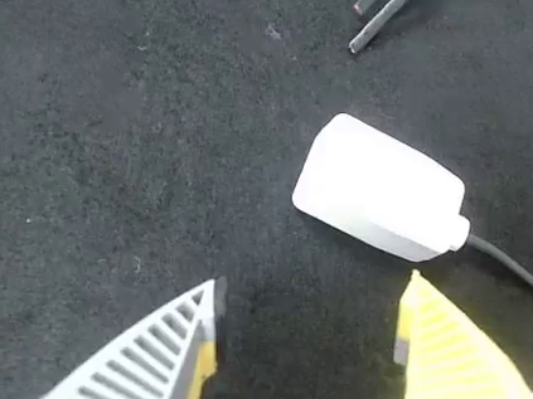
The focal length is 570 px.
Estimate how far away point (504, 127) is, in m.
0.22
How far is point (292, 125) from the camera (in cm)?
19.9
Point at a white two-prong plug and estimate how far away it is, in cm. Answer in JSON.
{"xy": [377, 186], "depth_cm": 17.4}
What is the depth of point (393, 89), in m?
0.21
